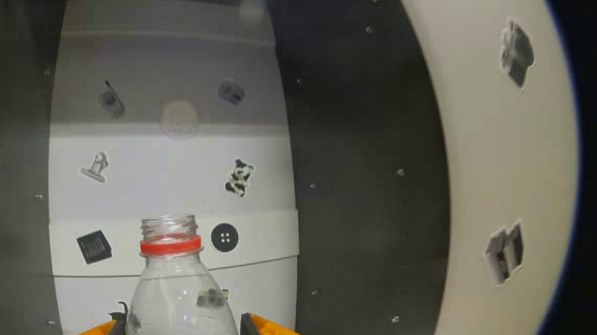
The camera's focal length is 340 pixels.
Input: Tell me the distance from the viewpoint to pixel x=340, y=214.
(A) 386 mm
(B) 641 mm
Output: A
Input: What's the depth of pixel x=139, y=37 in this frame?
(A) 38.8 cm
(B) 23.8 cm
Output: A
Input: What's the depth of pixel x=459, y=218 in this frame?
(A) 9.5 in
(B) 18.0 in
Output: A
